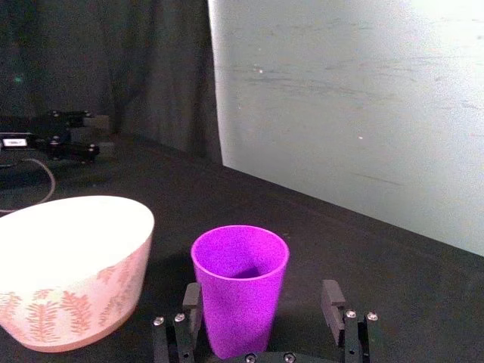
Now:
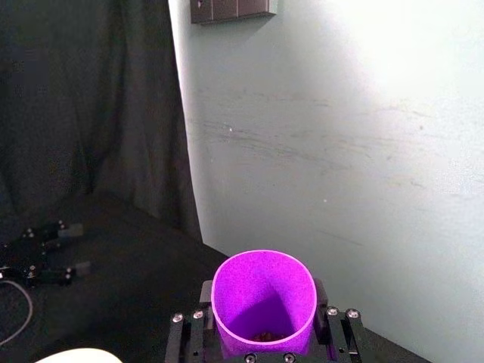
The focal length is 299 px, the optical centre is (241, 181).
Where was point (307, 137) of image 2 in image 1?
[344, 67]
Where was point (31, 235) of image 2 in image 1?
[56, 115]
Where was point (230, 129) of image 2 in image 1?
[260, 71]
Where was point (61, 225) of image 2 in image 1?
[87, 114]
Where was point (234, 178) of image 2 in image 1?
[262, 125]
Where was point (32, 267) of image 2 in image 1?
[55, 137]
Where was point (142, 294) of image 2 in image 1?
[165, 197]
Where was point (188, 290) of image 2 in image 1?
[214, 196]
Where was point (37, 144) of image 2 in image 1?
[67, 74]
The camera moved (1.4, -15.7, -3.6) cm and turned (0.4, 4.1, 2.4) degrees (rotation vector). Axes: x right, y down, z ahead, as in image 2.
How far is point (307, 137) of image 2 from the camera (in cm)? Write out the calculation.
Same point in image 1: (344, 67)
Lens distortion: small
With the camera's turn undone = (344, 67) rotated by (-0.4, -4.1, -2.4) degrees = (316, 68)
Shift in y = 68 − 137 = -69 px
Pixels from centre = 68 − 181 = -113 px
Depth = (focal length × move down − pixels from centre × move ahead) / shift = (299 × (-15.7) − (-113) × (-3.6)) / (-69) = (-4694.3 − 406.8) / (-69) = -5101.1 / (-69) = 73.9 cm
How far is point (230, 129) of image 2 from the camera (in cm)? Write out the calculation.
Same point in image 1: (260, 71)
Lens distortion: small
With the camera's turn undone = (260, 71) rotated by (-0.4, -4.1, -2.4) degrees = (234, 73)
Shift in y = 73 − 129 = -56 px
Pixels from centre = 73 − 181 = -108 px
Depth = (focal length × move down − pixels from centre × move ahead) / shift = (299 × (-15.7) − (-108) × (-3.6)) / (-56) = (-4694.3 − 388.8) / (-56) = -5083.1 / (-56) = 90.8 cm
